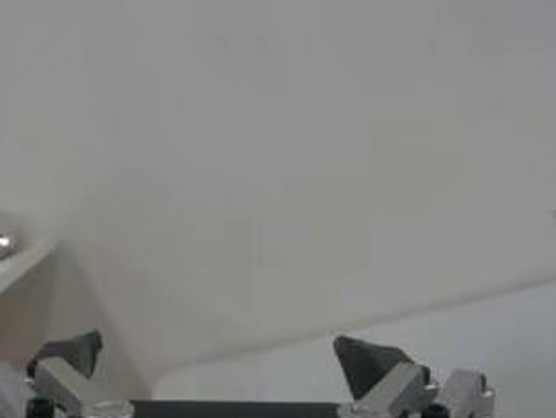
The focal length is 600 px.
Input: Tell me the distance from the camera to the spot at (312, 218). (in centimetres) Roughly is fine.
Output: ~71 cm
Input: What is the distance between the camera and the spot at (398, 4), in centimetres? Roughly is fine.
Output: ~66 cm
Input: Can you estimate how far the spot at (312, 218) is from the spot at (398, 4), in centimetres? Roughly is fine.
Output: ~25 cm
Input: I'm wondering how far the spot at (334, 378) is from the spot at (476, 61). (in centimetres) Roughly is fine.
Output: ~37 cm
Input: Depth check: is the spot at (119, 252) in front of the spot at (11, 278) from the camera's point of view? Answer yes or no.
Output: No
